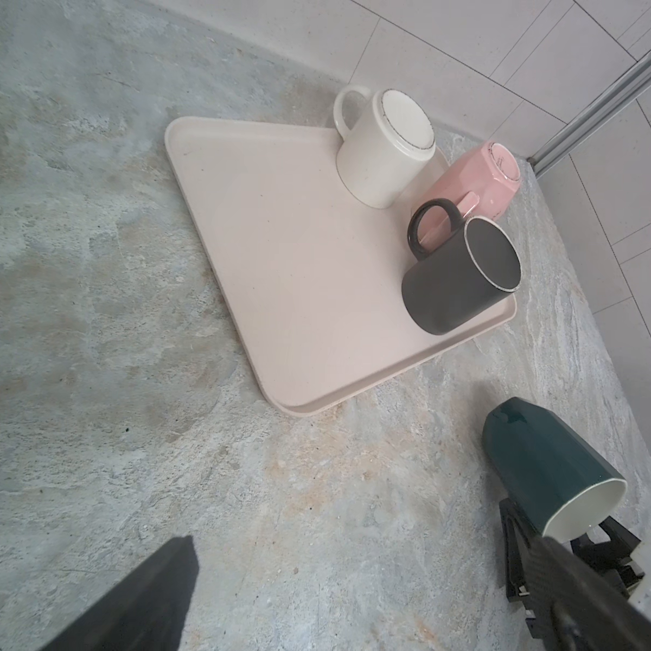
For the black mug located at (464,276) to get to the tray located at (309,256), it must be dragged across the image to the left.
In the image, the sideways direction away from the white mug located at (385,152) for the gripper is left.
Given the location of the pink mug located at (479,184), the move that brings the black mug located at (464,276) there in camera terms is 28 millimetres right, 99 millimetres up and 45 millimetres forward.
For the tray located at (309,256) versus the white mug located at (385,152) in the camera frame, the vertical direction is down.
